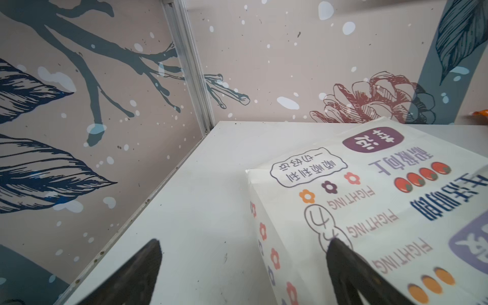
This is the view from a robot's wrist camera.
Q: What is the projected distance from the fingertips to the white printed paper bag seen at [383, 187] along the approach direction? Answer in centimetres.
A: 5.7
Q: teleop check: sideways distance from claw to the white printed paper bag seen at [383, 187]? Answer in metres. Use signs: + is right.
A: 0.124
